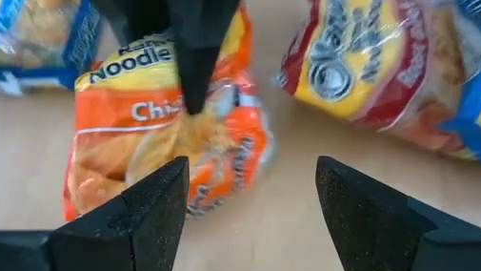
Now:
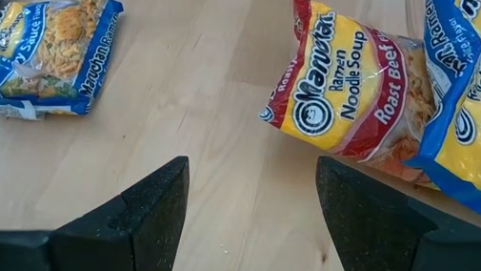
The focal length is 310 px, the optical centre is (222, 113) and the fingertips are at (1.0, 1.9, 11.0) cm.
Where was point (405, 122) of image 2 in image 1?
[431, 85]
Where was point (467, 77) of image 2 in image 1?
out of view
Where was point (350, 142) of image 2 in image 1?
[372, 108]
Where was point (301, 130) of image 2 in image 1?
[318, 95]
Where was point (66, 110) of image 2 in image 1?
[53, 83]
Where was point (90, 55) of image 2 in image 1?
[78, 23]
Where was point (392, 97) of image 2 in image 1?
[416, 58]
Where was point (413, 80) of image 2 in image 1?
[438, 40]
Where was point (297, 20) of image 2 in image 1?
out of view
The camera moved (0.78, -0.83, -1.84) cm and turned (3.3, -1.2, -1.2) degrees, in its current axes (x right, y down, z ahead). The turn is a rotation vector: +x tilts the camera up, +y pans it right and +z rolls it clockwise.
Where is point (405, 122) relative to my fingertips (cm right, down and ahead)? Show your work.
Match in image 1: (431, 85)
Lens distortion: small
Corrected for the turn = (431, 85) rotated by (-3.3, 1.2, 1.2) degrees = (440, 107)
Disparity in x = 440 - 405 = 35 px
Pixels from centre = 440 - 222 = 218 px
Depth = (focal length · move right - pixels from centre · move ahead) / disparity = (310 · 0.78 - 218 · (-1.84)) / 35 = (241.8 - (-401.12)) / 35 = 642.92 / 35 = 18.4 cm
Right of the camera = (x - centre x) · depth / focal length = (405 - 222) · 18.4 / 310 = 10.9 cm
Down from the camera = (y - centre y) · depth / focal length = (122 - 113) · 18.4 / 310 = 0.5 cm
Offset = (right, down, depth) - fingertips = (10.9, 0.5, 18.4) - (1.0, 1.9, 11.0) = (9.9, -1.4, 7.4) cm
Between the fingers? no
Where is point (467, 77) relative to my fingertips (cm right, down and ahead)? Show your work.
Match in image 1: out of view, so can't triangulate
Depth by eye ≈ 14.6 cm
Right of the camera ≈ 11.7 cm
Down from the camera ≈ -1.7 cm
Offset = (right, down, depth) - fingertips = (11.7, -1.7, 14.6) - (1.0, 1.9, 11.0) = (10.7, -3.6, 3.6) cm
Between the fingers? no
